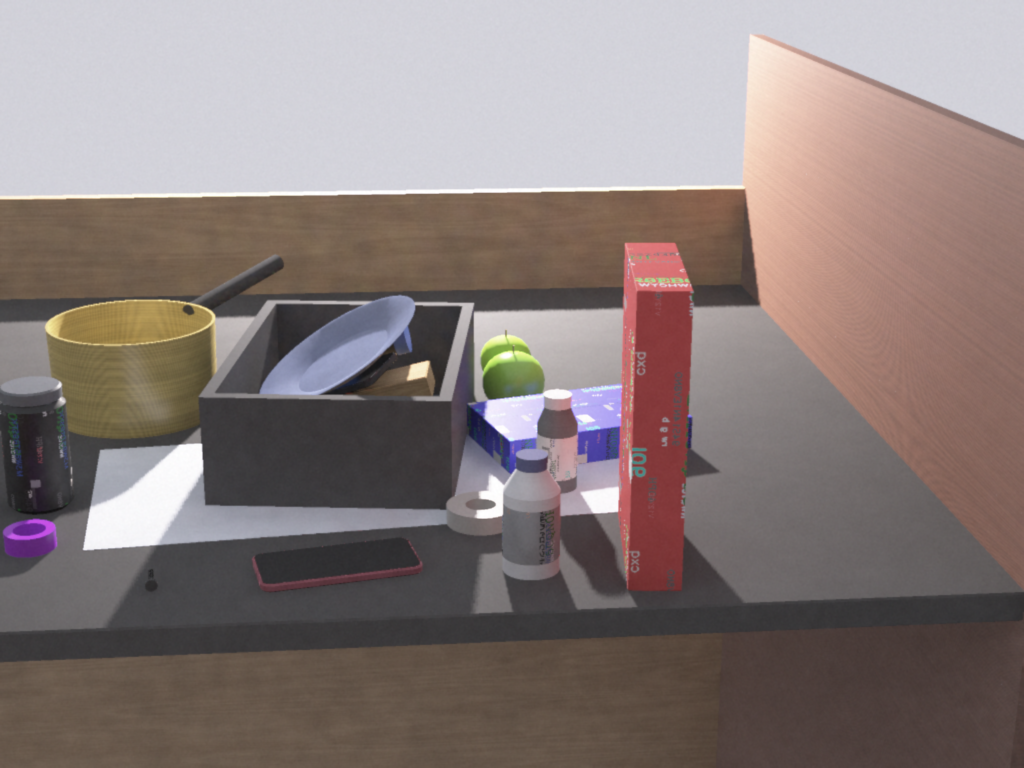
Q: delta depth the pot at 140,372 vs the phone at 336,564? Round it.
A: 0.3 meters
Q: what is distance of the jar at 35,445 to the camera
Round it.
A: 1.6 meters
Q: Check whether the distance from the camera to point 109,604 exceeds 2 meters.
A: No
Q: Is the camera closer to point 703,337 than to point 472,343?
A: No
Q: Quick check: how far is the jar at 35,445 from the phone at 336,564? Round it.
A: 0.4 meters
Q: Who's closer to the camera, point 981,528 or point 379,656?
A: Point 981,528
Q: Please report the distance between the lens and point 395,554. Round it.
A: 1.5 meters
